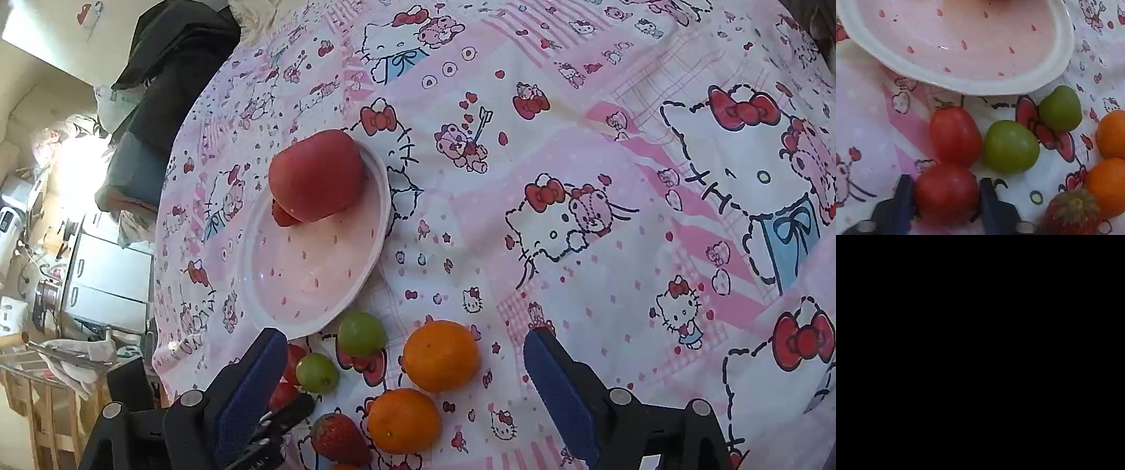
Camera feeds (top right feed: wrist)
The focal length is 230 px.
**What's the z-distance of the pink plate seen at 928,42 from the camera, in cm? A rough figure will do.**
16 centimeters.

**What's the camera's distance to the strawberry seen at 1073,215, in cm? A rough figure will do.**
11 centimeters.

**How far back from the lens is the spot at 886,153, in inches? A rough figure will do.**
5 inches.

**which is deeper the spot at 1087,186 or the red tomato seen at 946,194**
The spot at 1087,186.

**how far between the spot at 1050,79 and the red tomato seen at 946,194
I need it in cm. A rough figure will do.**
10 centimeters.

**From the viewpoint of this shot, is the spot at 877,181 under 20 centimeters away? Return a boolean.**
True

